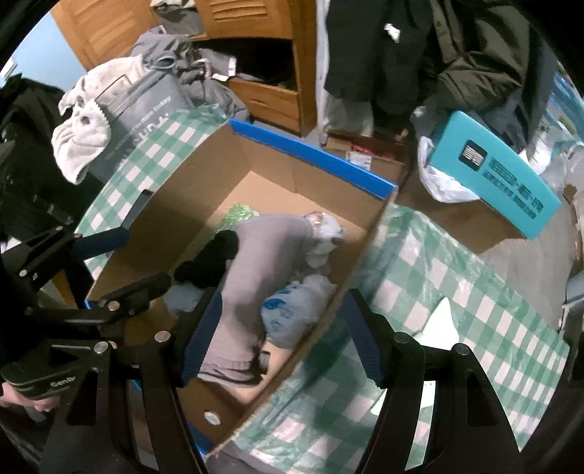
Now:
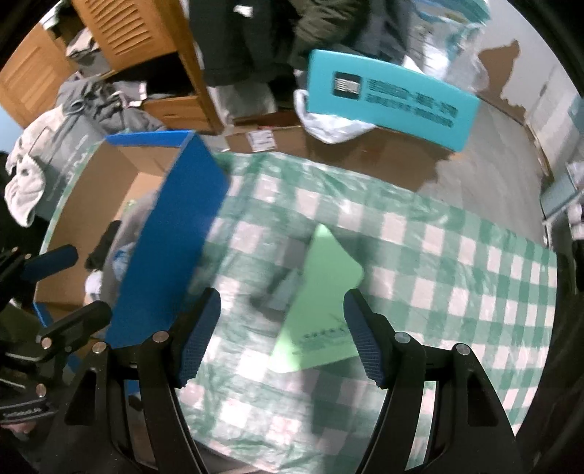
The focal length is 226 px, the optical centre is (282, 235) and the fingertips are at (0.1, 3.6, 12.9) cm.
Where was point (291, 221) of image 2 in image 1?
[424, 289]
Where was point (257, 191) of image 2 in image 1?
[403, 251]
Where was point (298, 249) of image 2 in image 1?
[422, 315]
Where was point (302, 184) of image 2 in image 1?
[437, 254]
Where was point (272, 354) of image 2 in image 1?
[377, 401]
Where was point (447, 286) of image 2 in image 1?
[500, 360]
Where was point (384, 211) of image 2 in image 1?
[484, 294]
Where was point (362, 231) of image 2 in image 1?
[466, 307]
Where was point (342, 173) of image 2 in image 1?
[468, 254]
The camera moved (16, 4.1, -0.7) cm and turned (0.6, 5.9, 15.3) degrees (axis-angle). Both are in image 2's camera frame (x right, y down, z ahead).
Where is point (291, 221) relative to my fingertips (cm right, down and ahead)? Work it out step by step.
Match in image 1: (424, 289)
Lens distortion: too large to triangulate
Estimated depth: about 27.4 cm
Right of the camera = (x - centre x) * depth / focal length = (291 - 282) * 27.4 / 226 = 1.1 cm
Down from the camera = (y - centre y) * depth / focal length = (221 - 235) * 27.4 / 226 = -1.7 cm
From the fingertips = (right, down, depth) - fingertips = (1.1, -1.7, 27.4) - (0.1, 3.6, 12.9) = (1.0, -5.3, 14.5) cm
If I closed now, would that point be between the fingertips? no
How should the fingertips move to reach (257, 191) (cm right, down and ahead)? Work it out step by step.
Match in image 1: (403, 251)
Lens distortion: too large to triangulate
Estimated depth: about 28.2 cm
Right of the camera: about -3.2 cm
Down from the camera: about -5.7 cm
From the fingertips = (right, down, depth) - fingertips = (-3.2, -5.7, 28.2) - (0.1, 3.6, 12.9) = (-3.3, -9.3, 15.3) cm
If I closed now, would that point be between the fingertips? no
